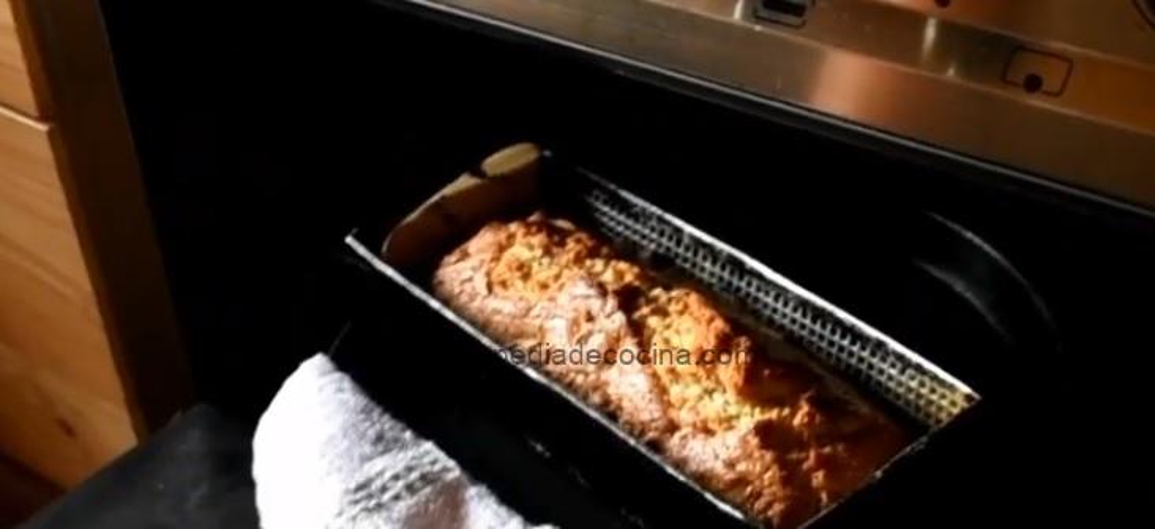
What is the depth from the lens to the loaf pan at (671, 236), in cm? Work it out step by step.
Opposite edges: (346, 240), (977, 398)
True span parallel to the image plane ≈ 33.6 cm
Span in pixels = √((977 - 346)² + (398 - 240)²) = 650 px
Focal length ≈ 1470 px
Depth = focal length × true span / span in pixels = 1470 × 33.6 / 650 = 76.0 cm
